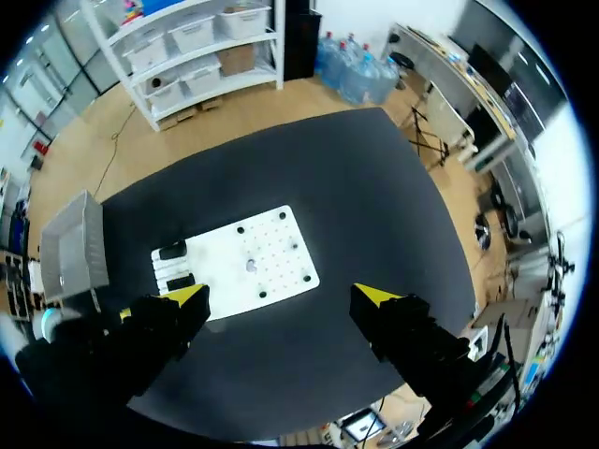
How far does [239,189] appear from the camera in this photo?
383 millimetres

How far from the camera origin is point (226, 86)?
1.278 m

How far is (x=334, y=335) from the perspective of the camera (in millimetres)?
308

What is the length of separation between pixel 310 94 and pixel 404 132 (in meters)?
0.890

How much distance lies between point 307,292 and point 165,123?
173.8cm

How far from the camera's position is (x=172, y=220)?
1.179 feet

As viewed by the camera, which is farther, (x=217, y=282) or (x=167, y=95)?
(x=167, y=95)

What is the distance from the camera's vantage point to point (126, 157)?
126.9cm

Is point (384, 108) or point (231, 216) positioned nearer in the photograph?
point (231, 216)

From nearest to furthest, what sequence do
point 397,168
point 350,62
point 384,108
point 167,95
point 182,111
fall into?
point 397,168 → point 167,95 → point 350,62 → point 182,111 → point 384,108

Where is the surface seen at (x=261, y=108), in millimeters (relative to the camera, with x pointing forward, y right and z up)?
(1419, -207, 893)

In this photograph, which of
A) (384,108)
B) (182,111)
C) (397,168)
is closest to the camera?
(397,168)

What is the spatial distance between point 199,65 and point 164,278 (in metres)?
1.516

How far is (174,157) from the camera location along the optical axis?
1.271m

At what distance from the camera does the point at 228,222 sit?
14.30 inches

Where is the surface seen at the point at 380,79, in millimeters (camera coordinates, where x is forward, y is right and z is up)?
(1174, 751, 1115)

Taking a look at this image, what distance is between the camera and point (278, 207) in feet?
1.231

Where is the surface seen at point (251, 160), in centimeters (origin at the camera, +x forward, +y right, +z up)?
(40.3, -7.6, 12.3)

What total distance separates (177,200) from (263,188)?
18.7cm

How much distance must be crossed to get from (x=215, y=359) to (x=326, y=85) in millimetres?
2043

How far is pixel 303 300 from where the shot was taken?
326 millimetres

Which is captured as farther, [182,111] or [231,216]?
[182,111]

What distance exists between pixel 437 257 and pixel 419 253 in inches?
2.41
